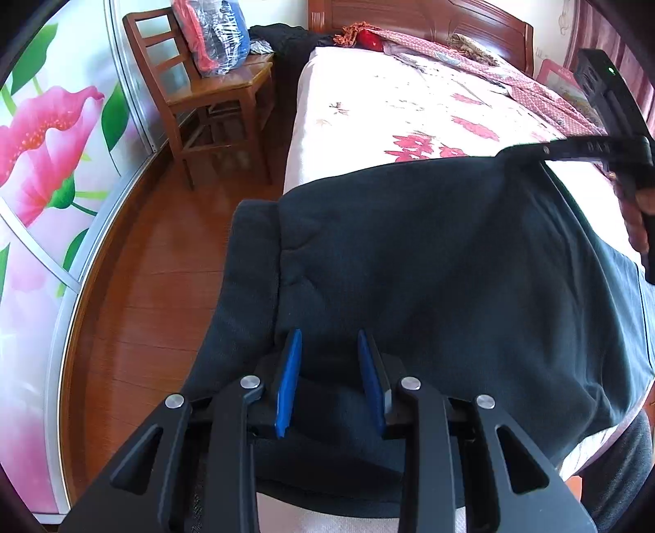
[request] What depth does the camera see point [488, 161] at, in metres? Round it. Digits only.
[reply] 0.15
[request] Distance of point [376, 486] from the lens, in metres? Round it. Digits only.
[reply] 0.08
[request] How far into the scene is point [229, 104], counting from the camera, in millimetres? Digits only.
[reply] 921
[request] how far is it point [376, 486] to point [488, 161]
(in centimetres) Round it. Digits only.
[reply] 22
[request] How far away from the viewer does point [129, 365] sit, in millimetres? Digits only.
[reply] 562
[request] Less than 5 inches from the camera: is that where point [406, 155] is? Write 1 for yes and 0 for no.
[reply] 0
